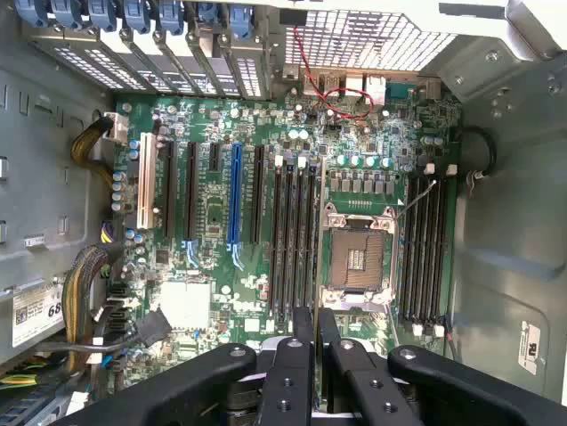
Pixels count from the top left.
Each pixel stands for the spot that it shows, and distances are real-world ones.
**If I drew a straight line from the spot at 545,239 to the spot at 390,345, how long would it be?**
166 mm

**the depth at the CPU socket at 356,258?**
326 mm

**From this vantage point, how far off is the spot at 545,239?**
222 mm

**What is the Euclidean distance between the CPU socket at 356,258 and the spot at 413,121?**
137 mm

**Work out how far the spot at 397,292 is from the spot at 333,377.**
248 mm

